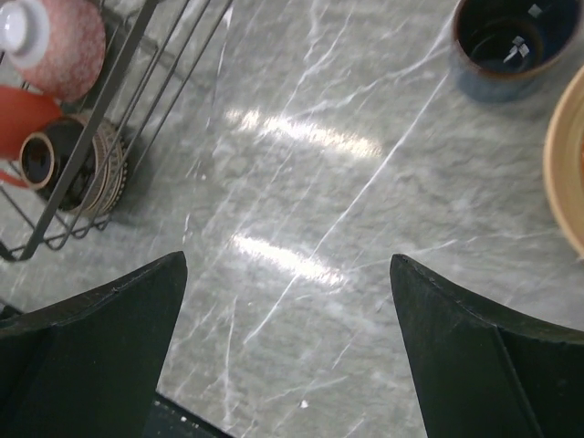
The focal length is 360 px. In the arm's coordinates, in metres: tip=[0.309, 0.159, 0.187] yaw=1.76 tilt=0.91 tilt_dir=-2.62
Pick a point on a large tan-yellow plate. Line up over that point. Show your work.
Large tan-yellow plate: pixel (562, 150)
Where the gripper would land: (372, 233)
Gap right in the image ≈ 0.132 m
Gap up in the image ≈ 0.061 m
Image right, in the arm's axes = (cos(yaw), sin(yaw)) = (cos(1.76), sin(1.76)) = (-0.188, 0.982)
Image up, in the arm's axes = (-sin(yaw), cos(yaw)) = (-0.982, -0.188)
Move = gap right · image right + gap up · image up = 0.132 · (-0.188, 0.982) + 0.061 · (-0.982, -0.188) = (-0.085, 0.118) m
New position = tip + move = (0.309, 0.159) + (-0.085, 0.118) = (0.224, 0.277) m
Length of the move = √((-0.085)² + 0.118²) = 0.145 m
Already lined up (within 0.02 m)? 0.145 ≥ 0.02, so no
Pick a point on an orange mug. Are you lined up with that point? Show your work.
Orange mug: pixel (25, 109)
Where the gripper would land: (372, 233)
Gap right in the image ≈ -0.349 m
Gap up in the image ≈ 0.124 m
Image right, in the arm's axes = (cos(yaw), sin(yaw)) = (cos(1.76), sin(1.76)) = (-0.188, 0.982)
Image up, in the arm's axes = (-sin(yaw), cos(yaw)) = (-0.982, -0.188)
Move = gap right · image right + gap up · image up = -0.349 · (-0.188, 0.982) + 0.124 · (-0.982, -0.188) = (-0.056, -0.366) m
New position = tip + move = (0.309, 0.159) + (-0.056, -0.366) = (0.253, -0.207) m
Length of the move = √((-0.056)² + (-0.366)²) = 0.370 m
Lined up (within 0.02 m)? 0.370 ≥ 0.02, so no
